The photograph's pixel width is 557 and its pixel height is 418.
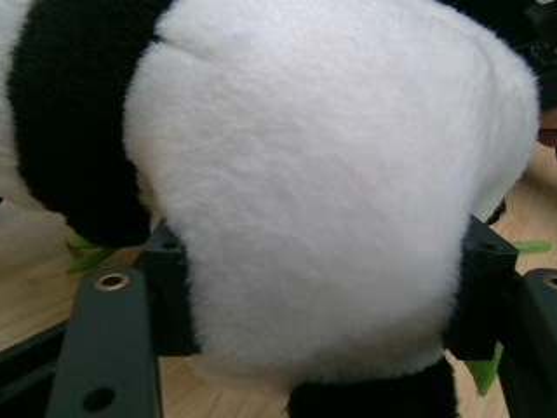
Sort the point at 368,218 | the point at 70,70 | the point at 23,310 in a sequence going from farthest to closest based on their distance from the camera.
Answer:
the point at 23,310, the point at 70,70, the point at 368,218

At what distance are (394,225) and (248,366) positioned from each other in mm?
42

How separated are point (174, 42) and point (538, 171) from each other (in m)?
0.435

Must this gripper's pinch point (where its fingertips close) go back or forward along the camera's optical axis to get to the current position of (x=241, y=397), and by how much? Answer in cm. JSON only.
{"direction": "forward", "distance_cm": 5.3}

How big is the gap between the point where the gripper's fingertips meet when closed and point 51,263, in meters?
0.137

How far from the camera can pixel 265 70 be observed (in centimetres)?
7.2

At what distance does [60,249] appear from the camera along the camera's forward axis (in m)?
0.184

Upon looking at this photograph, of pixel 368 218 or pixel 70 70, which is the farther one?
pixel 70 70

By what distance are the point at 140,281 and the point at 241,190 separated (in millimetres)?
26

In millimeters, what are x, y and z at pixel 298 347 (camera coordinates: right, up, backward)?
(4, -28, -76)

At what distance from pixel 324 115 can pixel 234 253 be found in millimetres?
31

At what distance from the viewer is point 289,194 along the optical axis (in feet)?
0.233

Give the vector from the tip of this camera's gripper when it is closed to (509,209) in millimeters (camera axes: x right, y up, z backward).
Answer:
(195, 1, -223)

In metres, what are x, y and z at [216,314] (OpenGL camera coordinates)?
(-0.013, -0.022, -0.078)

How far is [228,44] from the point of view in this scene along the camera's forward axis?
78 millimetres

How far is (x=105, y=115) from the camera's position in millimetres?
99

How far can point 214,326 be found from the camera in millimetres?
79

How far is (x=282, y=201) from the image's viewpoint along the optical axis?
0.071 m

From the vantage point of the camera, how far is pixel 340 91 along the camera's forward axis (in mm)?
72

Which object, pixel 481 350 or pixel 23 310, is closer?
pixel 481 350

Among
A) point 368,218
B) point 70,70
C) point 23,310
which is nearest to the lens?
point 368,218

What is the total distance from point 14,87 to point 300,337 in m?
0.096

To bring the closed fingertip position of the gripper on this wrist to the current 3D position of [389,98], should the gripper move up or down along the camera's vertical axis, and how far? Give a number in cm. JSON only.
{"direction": "up", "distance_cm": 2.3}

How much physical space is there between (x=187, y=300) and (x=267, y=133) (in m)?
0.038

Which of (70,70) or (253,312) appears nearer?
(253,312)

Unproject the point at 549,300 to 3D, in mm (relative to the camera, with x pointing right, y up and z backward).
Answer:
(46, -16, -65)

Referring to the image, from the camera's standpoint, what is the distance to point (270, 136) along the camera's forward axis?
72mm
